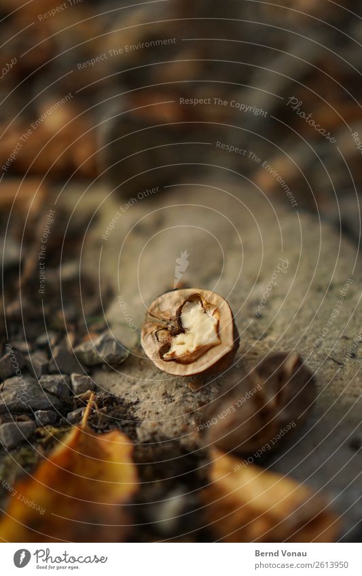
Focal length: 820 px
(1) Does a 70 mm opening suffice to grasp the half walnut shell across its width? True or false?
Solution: true
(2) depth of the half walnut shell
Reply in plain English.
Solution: I'd estimate 275 mm.
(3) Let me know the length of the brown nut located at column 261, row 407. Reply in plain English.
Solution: About 38 mm, I think.
